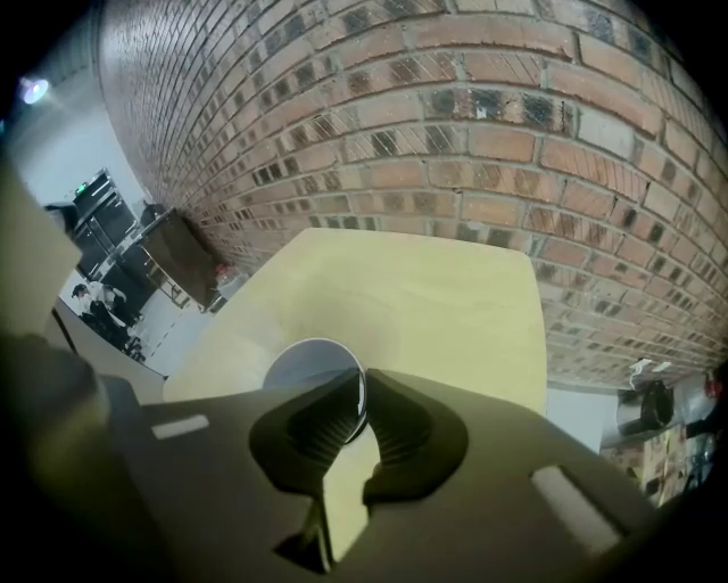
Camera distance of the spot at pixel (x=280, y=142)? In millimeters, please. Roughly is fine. 338
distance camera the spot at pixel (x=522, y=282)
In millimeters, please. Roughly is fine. 234
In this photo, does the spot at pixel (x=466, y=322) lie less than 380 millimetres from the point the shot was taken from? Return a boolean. true
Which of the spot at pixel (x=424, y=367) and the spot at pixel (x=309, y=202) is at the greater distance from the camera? spot at pixel (x=309, y=202)
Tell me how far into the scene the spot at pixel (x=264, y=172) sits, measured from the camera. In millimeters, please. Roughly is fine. 432
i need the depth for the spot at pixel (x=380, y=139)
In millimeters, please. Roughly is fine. 262
